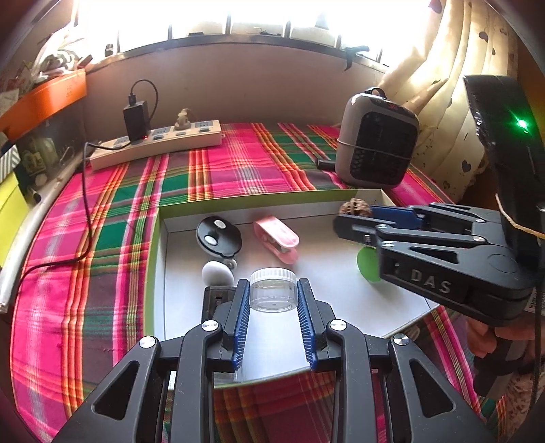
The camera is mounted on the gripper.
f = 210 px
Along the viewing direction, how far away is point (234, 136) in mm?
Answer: 361
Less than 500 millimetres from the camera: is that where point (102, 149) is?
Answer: yes
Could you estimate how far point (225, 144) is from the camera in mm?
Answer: 333
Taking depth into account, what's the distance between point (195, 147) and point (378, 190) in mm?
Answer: 284
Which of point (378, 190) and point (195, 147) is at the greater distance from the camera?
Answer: point (195, 147)
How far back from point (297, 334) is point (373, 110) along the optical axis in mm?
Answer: 62
